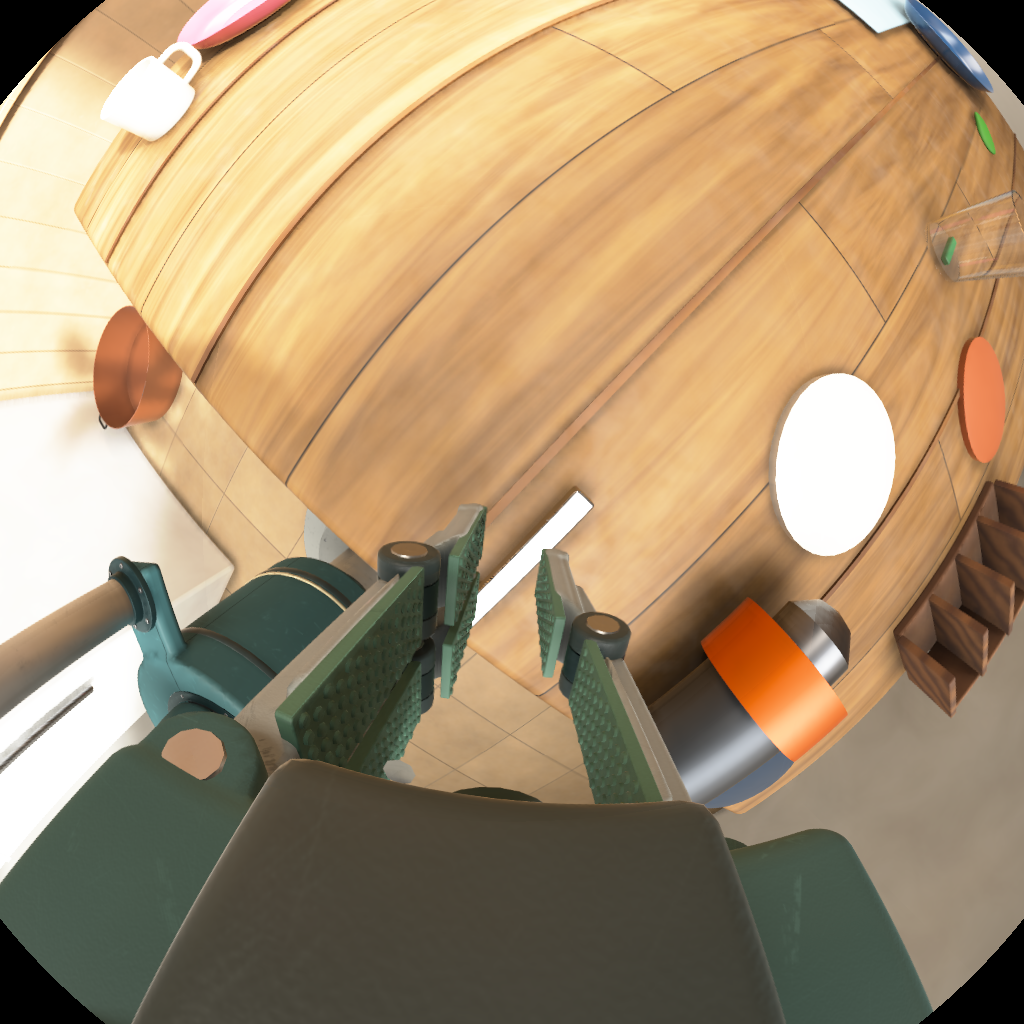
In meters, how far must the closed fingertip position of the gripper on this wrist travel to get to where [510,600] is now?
0.105

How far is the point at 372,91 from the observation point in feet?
0.568

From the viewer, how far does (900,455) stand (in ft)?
0.749

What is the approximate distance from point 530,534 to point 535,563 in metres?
0.019

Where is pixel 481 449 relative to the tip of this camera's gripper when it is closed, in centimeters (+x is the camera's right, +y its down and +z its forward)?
(-1.7, -7.3, 7.5)

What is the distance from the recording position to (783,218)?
18.9 cm

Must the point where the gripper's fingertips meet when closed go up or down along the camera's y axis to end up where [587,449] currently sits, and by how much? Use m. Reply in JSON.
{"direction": "up", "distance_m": 0.073}

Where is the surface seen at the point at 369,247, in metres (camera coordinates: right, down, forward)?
(-0.097, -0.180, 0.215)

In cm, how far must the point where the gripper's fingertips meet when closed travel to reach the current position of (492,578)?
8.2

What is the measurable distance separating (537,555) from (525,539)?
0.044 feet

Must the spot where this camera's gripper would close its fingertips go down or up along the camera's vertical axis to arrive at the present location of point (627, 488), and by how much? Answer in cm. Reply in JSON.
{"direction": "up", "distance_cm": 4.9}

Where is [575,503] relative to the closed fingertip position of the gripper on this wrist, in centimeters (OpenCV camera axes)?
(4.1, -3.9, 6.5)

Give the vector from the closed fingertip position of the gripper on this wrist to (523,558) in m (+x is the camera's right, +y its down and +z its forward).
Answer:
(0.009, -0.004, 0.076)

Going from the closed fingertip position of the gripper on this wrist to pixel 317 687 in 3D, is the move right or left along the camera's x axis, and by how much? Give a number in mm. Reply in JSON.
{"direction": "left", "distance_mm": 31}

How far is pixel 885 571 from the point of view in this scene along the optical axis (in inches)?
10.08

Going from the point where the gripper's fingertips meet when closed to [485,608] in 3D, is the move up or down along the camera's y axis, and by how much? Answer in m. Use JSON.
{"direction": "down", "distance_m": 0.031}

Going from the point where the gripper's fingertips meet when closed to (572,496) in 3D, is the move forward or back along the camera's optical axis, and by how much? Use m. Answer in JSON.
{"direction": "forward", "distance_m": 0.064}

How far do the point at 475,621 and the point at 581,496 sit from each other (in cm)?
11.1

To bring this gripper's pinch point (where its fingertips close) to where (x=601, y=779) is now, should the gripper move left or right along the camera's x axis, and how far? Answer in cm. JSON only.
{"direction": "right", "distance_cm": 2.4}

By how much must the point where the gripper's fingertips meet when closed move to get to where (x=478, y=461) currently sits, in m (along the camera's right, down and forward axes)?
(-0.019, -0.066, 0.077)
